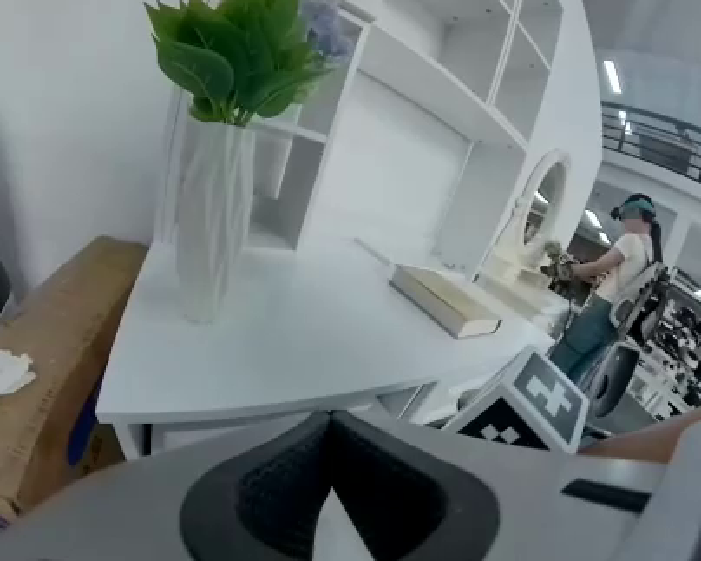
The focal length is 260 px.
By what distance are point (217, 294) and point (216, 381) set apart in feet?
0.309

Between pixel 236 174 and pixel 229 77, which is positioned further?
pixel 236 174

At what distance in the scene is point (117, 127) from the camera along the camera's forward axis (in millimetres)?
409

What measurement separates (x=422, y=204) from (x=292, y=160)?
21.72 inches

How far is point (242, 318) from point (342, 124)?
0.642 m

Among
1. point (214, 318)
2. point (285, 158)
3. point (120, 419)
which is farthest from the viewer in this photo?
point (285, 158)

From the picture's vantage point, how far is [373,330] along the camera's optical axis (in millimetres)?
390

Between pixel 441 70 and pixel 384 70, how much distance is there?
16.6 cm

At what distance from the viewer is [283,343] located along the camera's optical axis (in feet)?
0.948

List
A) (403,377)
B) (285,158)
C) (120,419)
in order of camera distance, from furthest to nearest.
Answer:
(285,158), (403,377), (120,419)

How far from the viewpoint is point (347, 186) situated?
31.19 inches

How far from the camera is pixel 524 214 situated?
1.333m

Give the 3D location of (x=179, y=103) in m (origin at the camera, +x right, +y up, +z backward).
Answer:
(-0.258, 0.281, -0.313)

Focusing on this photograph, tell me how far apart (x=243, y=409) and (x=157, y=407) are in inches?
2.80

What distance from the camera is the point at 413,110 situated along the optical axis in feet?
2.532

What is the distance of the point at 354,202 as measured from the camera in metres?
0.829

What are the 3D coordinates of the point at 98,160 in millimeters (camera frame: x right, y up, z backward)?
(-572, 286, -415)

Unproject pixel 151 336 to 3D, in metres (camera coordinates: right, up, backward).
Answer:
(-0.199, -0.056, -0.217)

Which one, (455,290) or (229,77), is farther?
(455,290)

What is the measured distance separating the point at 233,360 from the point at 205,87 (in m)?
0.251

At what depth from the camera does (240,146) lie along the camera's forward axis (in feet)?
0.678

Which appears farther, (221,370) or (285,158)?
(285,158)

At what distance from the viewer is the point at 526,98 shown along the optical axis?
0.747 metres
